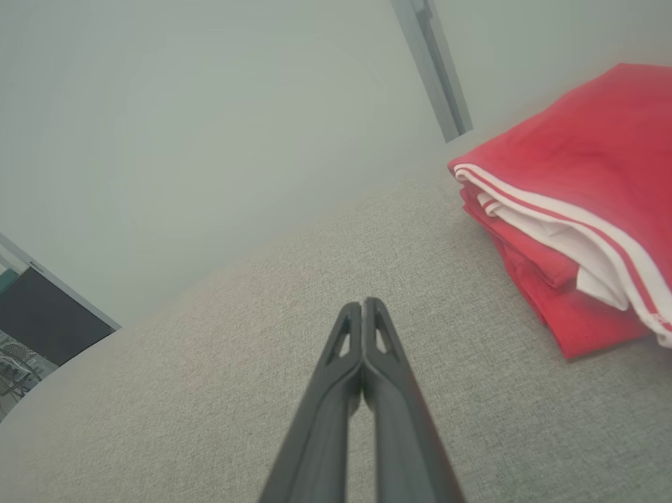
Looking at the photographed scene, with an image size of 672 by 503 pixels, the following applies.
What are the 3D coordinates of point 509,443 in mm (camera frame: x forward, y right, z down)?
(153, 80, 89)

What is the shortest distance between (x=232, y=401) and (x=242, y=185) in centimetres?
53.9

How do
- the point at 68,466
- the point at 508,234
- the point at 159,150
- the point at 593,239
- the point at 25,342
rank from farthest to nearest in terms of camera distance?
the point at 25,342 → the point at 159,150 → the point at 68,466 → the point at 508,234 → the point at 593,239

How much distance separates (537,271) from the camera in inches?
7.42

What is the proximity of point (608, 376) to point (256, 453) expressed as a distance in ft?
0.668

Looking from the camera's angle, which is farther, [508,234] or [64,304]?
[64,304]

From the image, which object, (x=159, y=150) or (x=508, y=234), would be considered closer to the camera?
(x=508, y=234)

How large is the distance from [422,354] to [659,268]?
0.126 m

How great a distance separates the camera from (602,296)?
0.158 metres

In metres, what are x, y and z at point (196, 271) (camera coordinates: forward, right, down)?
(0.818, -0.320, 0.047)

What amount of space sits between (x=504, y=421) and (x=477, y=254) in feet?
0.383

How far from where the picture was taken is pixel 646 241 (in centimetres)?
15.3

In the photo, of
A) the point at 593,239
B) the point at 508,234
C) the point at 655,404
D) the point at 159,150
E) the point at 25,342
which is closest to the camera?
the point at 655,404

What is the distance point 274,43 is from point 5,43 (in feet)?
1.462

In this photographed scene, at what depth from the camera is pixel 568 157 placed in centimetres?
20.0

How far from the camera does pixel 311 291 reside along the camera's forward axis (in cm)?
31.9

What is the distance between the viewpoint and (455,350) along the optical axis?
19.9 centimetres

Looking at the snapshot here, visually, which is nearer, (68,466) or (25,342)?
(68,466)

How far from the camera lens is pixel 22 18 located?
56.0 cm

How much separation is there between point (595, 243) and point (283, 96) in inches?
24.07

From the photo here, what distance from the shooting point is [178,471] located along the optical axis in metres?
0.248

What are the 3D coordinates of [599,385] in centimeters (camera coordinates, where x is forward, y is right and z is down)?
(14.8, 12.0, 6.1)

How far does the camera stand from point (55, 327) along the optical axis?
117.8 centimetres
